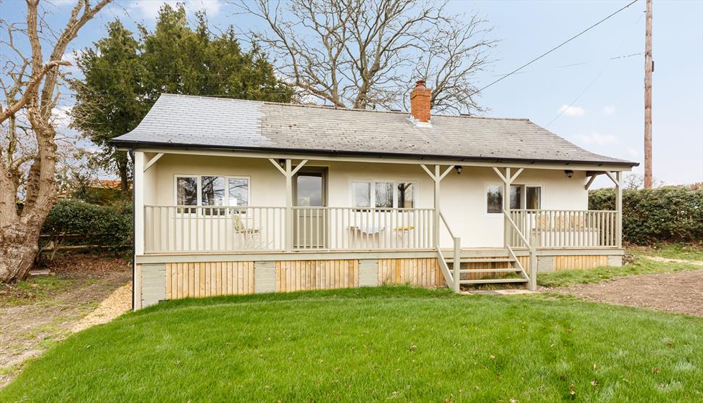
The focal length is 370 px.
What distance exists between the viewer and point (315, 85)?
21609mm

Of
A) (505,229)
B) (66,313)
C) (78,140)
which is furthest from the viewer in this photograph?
(78,140)

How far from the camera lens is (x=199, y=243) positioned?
908 cm

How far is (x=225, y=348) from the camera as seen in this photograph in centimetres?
470

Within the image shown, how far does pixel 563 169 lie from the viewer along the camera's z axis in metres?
10.4

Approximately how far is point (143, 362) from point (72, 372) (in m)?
0.75

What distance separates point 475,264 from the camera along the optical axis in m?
9.71

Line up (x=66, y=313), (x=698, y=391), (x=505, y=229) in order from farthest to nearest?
1. (x=505, y=229)
2. (x=66, y=313)
3. (x=698, y=391)

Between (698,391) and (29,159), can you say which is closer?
(698,391)

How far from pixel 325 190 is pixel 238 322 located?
17.0 ft

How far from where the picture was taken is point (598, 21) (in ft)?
47.9

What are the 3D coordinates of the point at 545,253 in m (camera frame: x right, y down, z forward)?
(5.30, 1.42, 10.03)

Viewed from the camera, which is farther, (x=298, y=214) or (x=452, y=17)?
(x=452, y=17)

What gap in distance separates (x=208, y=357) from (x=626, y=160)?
38.3 feet

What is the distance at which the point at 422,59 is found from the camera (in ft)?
70.7

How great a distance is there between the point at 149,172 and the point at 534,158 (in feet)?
32.0

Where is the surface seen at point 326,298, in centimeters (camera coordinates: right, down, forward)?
(-52, 203, 765)

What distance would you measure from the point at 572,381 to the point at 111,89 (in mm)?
21252

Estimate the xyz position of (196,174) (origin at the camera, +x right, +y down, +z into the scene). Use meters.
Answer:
(-3.96, -0.69, 9.35)

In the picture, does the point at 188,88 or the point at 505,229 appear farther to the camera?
the point at 188,88

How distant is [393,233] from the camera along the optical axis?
10031 mm

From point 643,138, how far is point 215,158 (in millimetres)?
17977

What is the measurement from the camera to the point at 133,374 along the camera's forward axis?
3975 millimetres
